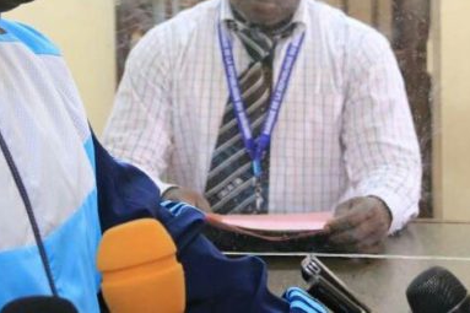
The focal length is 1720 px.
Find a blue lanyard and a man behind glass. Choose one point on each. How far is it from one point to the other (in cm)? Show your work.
Blue lanyard: at (239, 104), depth ≈ 329.7 cm
Man behind glass: at (269, 81), depth ≈ 329.8 cm
Difference across the image ≈ 7.2 cm
Depth difference = 329.8 − 329.7 = 0.1 cm
Straight-line distance = √(difference across the image² + depth difference²) = √(7.2² + 0.1²) = 7.2 cm
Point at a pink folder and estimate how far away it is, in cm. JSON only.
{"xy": [273, 225], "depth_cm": 328.3}
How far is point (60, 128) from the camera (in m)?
2.61
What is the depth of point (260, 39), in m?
3.31
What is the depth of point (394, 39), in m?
3.28
